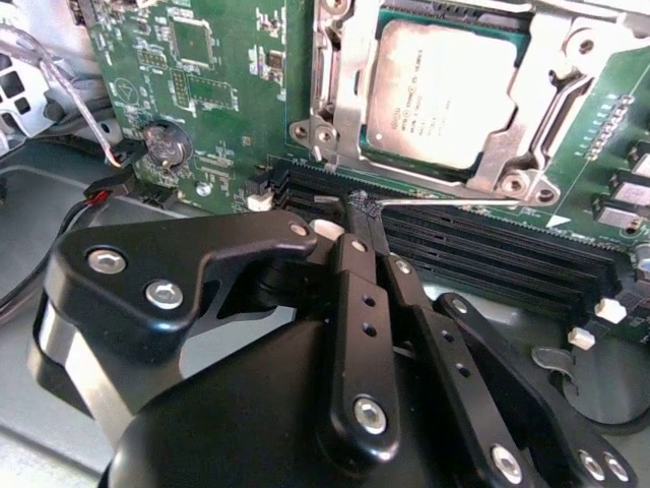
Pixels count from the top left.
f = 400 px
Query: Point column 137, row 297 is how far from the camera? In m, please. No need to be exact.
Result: 0.07 m
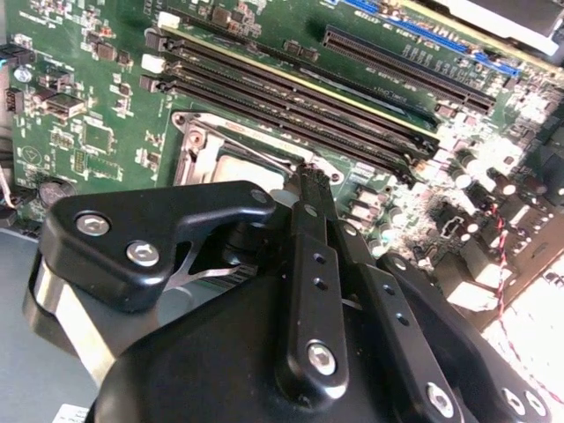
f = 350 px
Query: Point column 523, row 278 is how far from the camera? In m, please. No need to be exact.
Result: 0.19 m
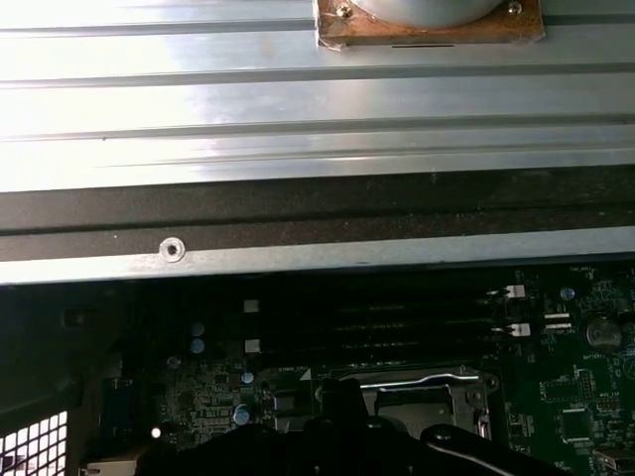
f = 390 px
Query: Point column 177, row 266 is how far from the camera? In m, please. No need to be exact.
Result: 0.08 m
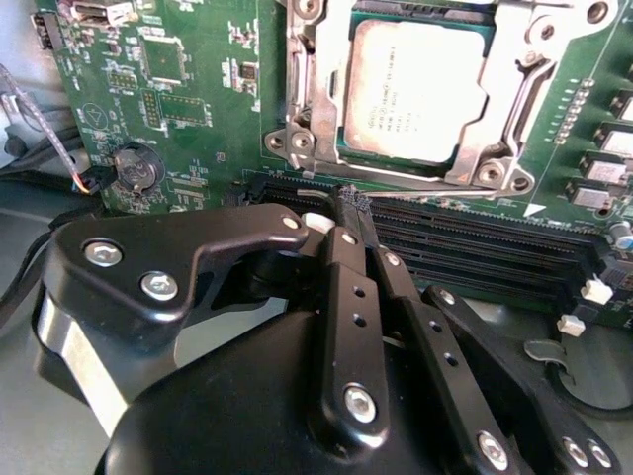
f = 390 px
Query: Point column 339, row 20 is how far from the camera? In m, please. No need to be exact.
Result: 0.12 m
